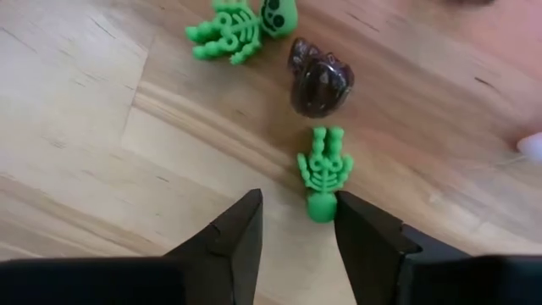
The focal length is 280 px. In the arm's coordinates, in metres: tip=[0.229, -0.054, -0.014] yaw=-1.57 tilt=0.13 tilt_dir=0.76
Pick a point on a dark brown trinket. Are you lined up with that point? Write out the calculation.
Dark brown trinket: at (321, 83)
Spot straight below the gripper: (302, 199)
Gap right in the image ≈ 0.003 m
Gap up in the image ≈ 0.045 m
Image right, in the arm's axes = (cos(yaw), sin(yaw)) = (cos(-1.57), sin(-1.57)) = (0.001, -1.000)
Image up, in the arm's axes = (-sin(yaw), cos(yaw)) = (1.000, 0.001)
Move = gap right * image right + gap up * image up = 0.003 * (0.001, -1.000) + 0.045 * (1.000, 0.001) = (0.045, -0.003) m
Goal = tip + move = (0.229, -0.054) + (0.045, -0.003) = (0.274, -0.057) m
Length of the move = sqrt(0.045^2 + (-0.003)^2) = 0.045 m
Lined up (within 0.02 m)? 0.045 >= 0.02, so no
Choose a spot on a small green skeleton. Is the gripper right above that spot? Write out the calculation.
Small green skeleton: at (323, 171)
Spot straight below the gripper: (302, 199)
Gap right in the image ≈ 0.006 m
Gap up in the image ≈ 0.016 m
Image right, in the arm's axes = (cos(yaw), sin(yaw)) = (cos(-1.57), sin(-1.57)) = (0.001, -1.000)
Image up, in the arm's axes = (-sin(yaw), cos(yaw)) = (1.000, 0.001)
Move = gap right * image right + gap up * image up = 0.006 * (0.001, -1.000) + 0.016 * (1.000, 0.001) = (0.016, -0.006) m
Goal = tip + move = (0.229, -0.054) + (0.016, -0.006) = (0.245, -0.060) m
Length of the move = sqrt(0.016^2 + (-0.006)^2) = 0.017 m
Lined up (within 0.02 m)? 0.017 < 0.02, so yes
